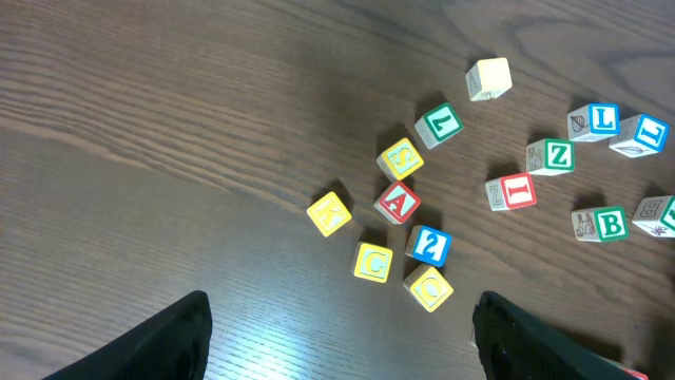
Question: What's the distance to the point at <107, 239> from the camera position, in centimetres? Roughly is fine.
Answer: The camera is 32 centimetres from the point at <107, 239>.

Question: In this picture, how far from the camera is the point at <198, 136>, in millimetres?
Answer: Maybe 337 millimetres.

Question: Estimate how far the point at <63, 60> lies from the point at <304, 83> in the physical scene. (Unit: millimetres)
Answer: Around 240 millimetres, point to point.

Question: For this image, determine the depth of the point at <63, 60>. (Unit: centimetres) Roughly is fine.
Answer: That's 34 centimetres.

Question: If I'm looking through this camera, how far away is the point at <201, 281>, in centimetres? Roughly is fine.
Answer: Depth: 32 centimetres.

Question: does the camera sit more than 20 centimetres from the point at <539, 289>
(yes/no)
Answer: Yes

